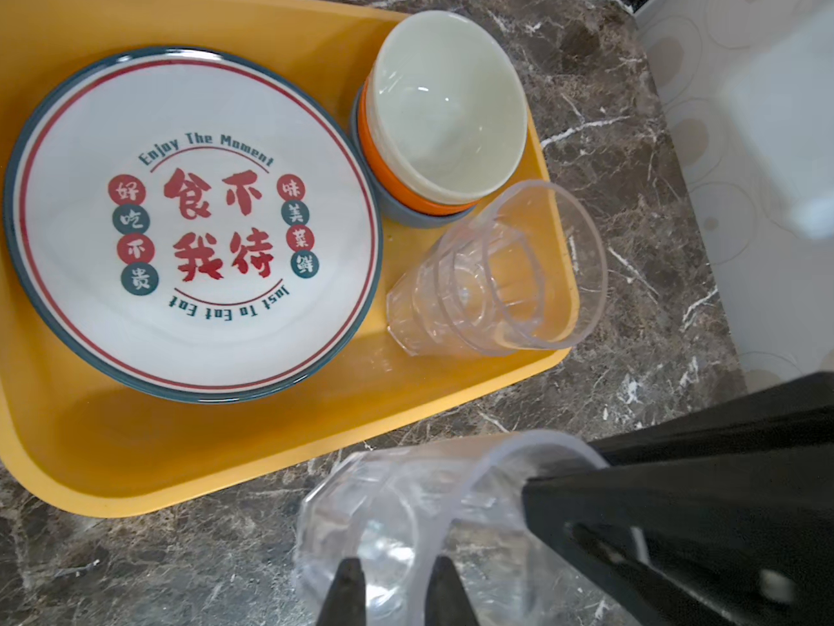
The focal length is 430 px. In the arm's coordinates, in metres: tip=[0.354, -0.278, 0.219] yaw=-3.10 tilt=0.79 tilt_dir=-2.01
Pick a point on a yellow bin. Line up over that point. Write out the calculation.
Yellow bin: at (109, 451)
Spot straight below the gripper: (251, 491)
Gap right in the picture ~ -0.078 m
Gap up in the picture ~ 0.025 m
Picture right, in the arm's axes = (cos(yaw), sin(yaw)) = (cos(-3.10), sin(-3.10)) = (-0.999, -0.042)
Picture up, in the arm's axes = (-sin(yaw), cos(yaw)) = (0.042, -0.999)
Move = gap right * picture right + gap up * picture up = -0.078 * (-0.999, -0.042) + 0.025 * (0.042, -0.999) = (0.079, -0.022) m
Goal = tip + move = (0.354, -0.278) + (0.079, -0.022) = (0.433, -0.300) m
Length of the move = sqrt(0.079**2 + (-0.022)**2) = 0.082 m
Lined up before moving (within 0.02 m)? 0.082 >= 0.02, so no
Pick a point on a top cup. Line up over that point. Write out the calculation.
Top cup: at (444, 93)
Spot straight below the gripper: (251, 491)
Gap right in the picture ~ 0.113 m
Gap up in the picture ~ 0.267 m
Picture right, in the arm's axes = (cos(yaw), sin(yaw)) = (cos(-3.10), sin(-3.10)) = (-0.999, -0.042)
Picture up, in the arm's axes = (-sin(yaw), cos(yaw)) = (0.042, -0.999)
Move = gap right * picture right + gap up * picture up = 0.113 * (-0.999, -0.042) + 0.267 * (0.042, -0.999) = (-0.102, -0.271) m
Goal = tip + move = (0.354, -0.278) + (-0.102, -0.271) = (0.252, -0.549) m
Length of the move = sqrt((-0.102)**2 + (-0.271)**2) = 0.290 m
Lined up before moving (within 0.02 m)? 0.290 >= 0.02, so no
